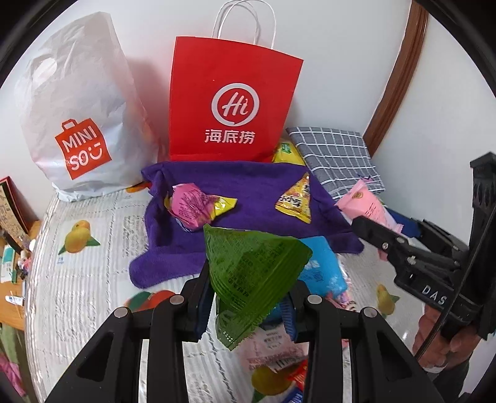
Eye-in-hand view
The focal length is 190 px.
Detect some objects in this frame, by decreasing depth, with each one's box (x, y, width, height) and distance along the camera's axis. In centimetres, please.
- gray checkered cloth: [286, 126, 99, 73]; 48.5 cm
- yellow snack bag: [272, 141, 33, 25]; 43.6 cm
- yellow snack bag: [275, 172, 36, 52]; 34.4 cm
- yellow snack bag: [211, 196, 26, 24]; 28.3 cm
- red paper bag: [169, 37, 134, 125]; 28.1 cm
- purple towel: [129, 162, 234, 126]; 21.6 cm
- blue snack bag: [298, 236, 50, 61]; 20.7 cm
- clear pink plastic package: [234, 324, 74, 47]; 16.2 cm

